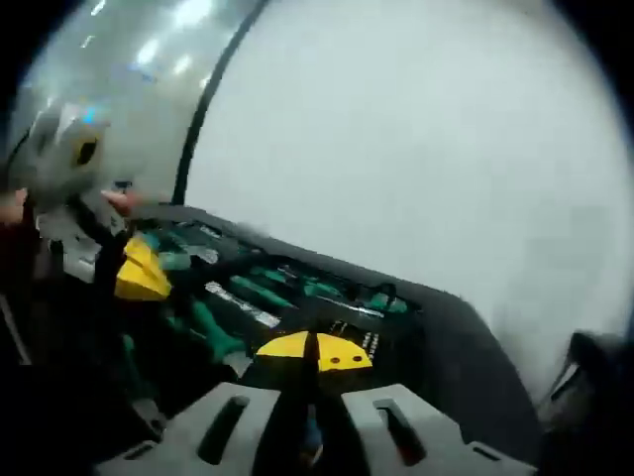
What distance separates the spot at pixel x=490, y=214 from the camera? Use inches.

Approximately 16.1 inches.

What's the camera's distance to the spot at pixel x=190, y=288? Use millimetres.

Estimated at 211 millimetres.

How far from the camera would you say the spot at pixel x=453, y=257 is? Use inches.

The depth is 18.5 inches.

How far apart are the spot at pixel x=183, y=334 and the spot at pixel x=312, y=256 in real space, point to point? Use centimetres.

38.5 centimetres

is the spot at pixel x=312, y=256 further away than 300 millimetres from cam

Yes.

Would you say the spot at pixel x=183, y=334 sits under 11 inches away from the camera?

Yes.

